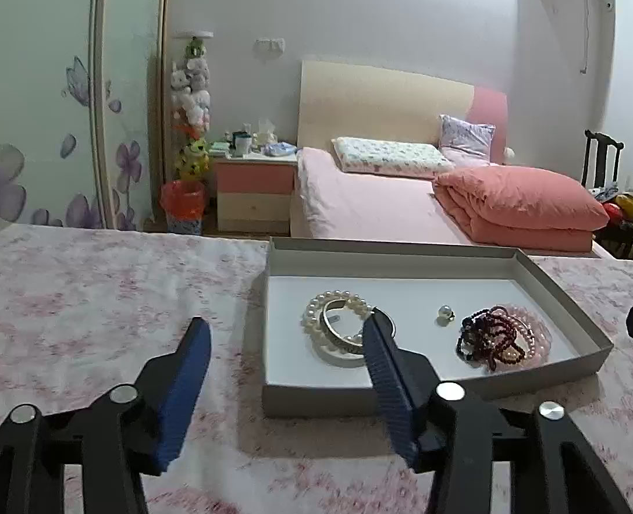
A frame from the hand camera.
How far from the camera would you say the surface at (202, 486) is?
Approximately 16.8 cm
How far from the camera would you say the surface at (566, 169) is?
Approximately 247.4 cm
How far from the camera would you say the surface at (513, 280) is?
Approximately 41.3 cm
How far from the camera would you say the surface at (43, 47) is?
Approximately 74.7 cm
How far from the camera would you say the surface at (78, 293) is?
Approximately 30.1 cm
